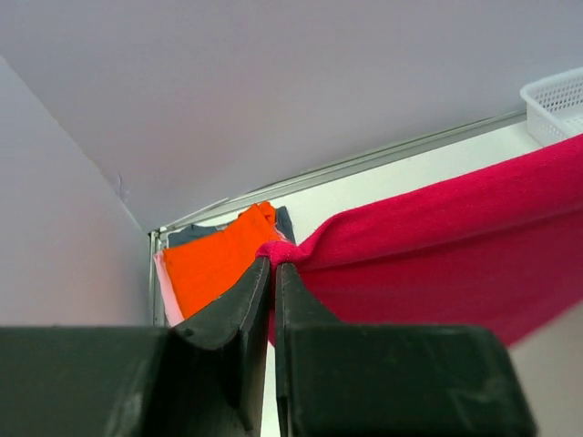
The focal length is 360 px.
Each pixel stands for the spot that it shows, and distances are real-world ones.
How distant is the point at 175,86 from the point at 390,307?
58.8 centimetres

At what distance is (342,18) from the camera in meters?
0.612

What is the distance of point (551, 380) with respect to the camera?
0.510 m

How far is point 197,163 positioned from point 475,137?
25.63 inches

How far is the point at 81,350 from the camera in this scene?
0.032 metres

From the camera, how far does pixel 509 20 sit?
2.267 ft

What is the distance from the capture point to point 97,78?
587mm

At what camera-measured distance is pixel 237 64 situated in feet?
2.057

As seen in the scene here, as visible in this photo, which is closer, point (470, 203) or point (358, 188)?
point (470, 203)

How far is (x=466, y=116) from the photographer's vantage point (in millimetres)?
858

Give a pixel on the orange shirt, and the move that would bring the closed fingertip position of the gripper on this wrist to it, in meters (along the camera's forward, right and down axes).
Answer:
(214, 264), offset (0.524, -0.133, 0.059)

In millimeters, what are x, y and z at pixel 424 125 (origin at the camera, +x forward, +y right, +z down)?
(844, 325, -237)

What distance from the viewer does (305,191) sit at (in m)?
0.843

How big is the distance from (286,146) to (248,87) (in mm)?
166

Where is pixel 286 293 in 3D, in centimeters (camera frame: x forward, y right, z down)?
(10.1, 0.0, 2.0)

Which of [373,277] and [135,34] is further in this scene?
[135,34]

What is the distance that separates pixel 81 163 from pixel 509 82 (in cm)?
93.6

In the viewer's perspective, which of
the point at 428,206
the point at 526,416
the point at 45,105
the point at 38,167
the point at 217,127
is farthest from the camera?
the point at 217,127
